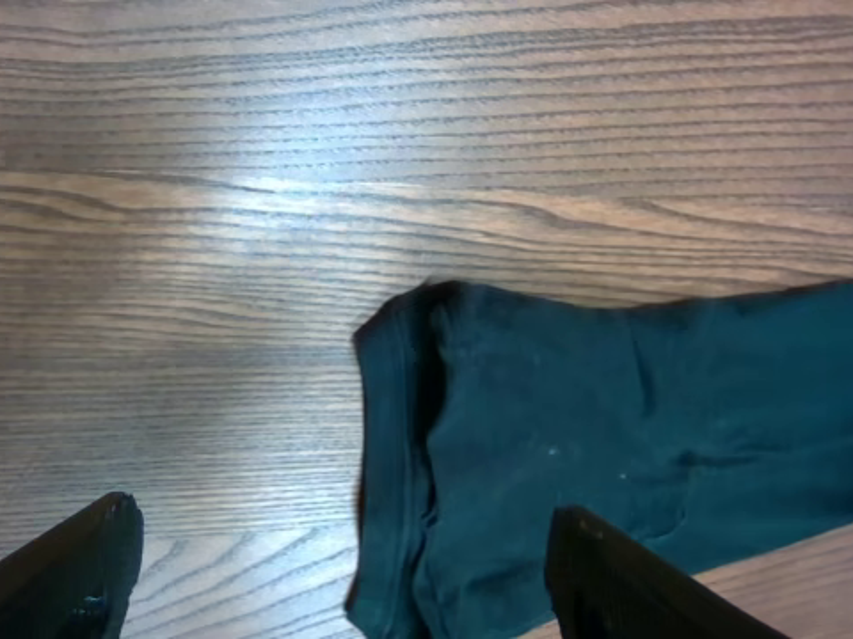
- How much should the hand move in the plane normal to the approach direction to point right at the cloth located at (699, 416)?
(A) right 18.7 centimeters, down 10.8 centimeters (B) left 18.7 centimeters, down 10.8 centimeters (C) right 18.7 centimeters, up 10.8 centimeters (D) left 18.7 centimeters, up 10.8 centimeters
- A
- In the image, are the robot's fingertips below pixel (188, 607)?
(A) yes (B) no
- B
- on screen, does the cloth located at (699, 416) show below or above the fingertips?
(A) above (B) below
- A
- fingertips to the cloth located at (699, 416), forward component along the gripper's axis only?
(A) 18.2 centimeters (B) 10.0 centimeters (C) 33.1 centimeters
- A
